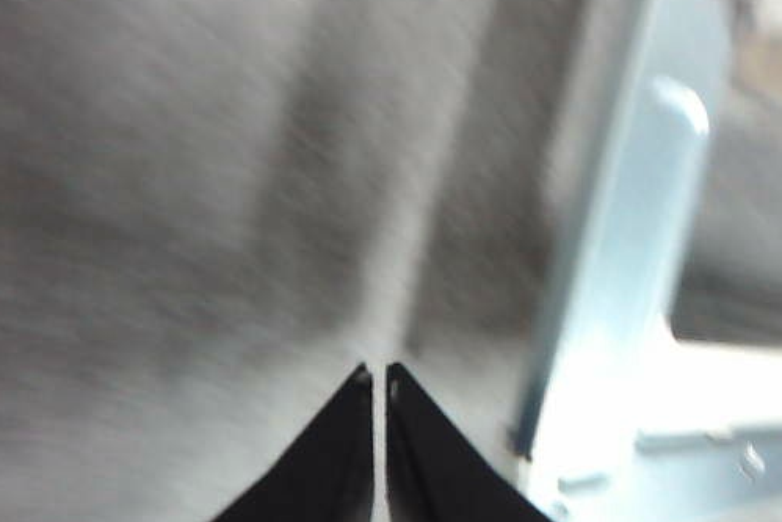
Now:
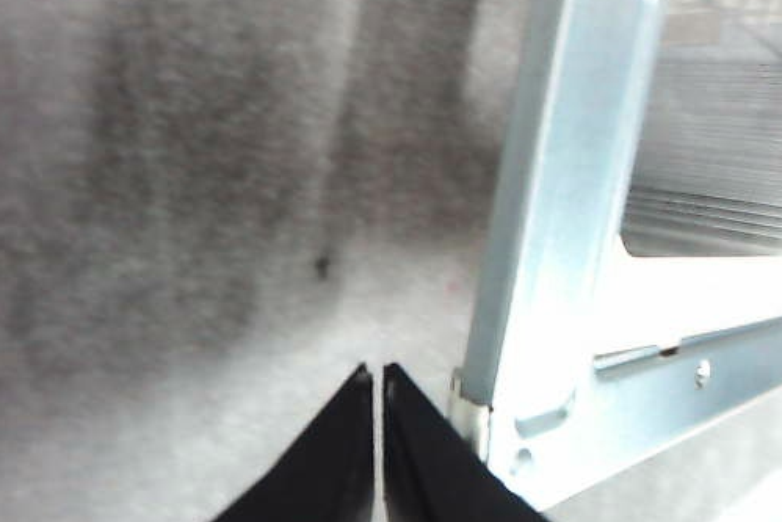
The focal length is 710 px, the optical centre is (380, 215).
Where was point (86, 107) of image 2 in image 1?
[246, 208]
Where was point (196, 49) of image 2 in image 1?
[329, 163]
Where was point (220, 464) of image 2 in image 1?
hidden
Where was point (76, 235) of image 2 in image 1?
[228, 309]
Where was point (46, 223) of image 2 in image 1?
[208, 298]
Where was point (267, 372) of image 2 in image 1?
hidden
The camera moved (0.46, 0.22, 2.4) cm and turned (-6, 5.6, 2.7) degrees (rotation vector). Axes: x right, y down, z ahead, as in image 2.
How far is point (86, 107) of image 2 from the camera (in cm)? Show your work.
Match in image 1: (246, 208)
Lens distortion: small
With the camera's turn undone = (246, 208) rotated by (6, -5.6, -2.7) degrees = (169, 140)
Disparity in x = 169 − 86 = 83 px
Pixels from centre = 169 − 380 = -211 px
Depth = (focal length × move right − pixels from centre × move ahead) ÷ disparity = (710 × 0.46 − (-211) × 2.4) ÷ 83 = (326.6 − (-506.4)) ÷ 83 = 833 ÷ 83 = 10.0 cm
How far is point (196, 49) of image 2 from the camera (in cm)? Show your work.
Match in image 1: (329, 163)
Lens distortion: small
With the camera's turn undone = (329, 163) rotated by (6, -5.6, -2.7) degrees = (253, 90)
Disparity in x = 253 − 196 = 57 px
Pixels from centre = 253 − 380 = -127 px
Depth = (focal length × move right − pixels from centre × move ahead) ÷ disparity = (710 × 0.46 − (-127) × 2.4) ÷ 57 = (326.6 − (-304.8)) ÷ 57 = 631.4 ÷ 57 = 11.1 cm
